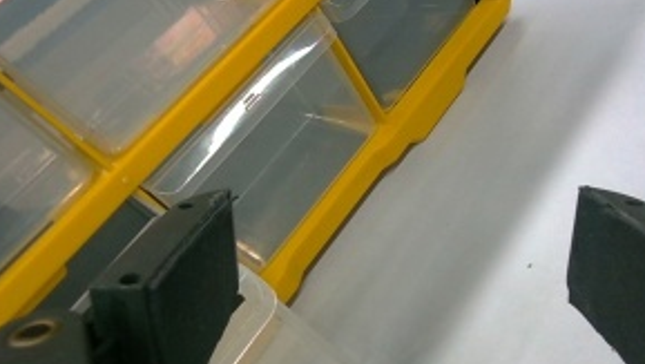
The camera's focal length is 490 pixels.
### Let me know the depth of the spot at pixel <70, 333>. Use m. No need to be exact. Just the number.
0.06

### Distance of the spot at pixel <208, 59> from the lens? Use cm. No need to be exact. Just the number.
22

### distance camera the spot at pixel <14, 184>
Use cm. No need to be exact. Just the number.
19

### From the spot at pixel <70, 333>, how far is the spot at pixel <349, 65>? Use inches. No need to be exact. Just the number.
8

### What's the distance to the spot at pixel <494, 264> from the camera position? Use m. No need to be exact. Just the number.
0.22

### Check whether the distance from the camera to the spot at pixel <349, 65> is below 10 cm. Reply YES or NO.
NO.

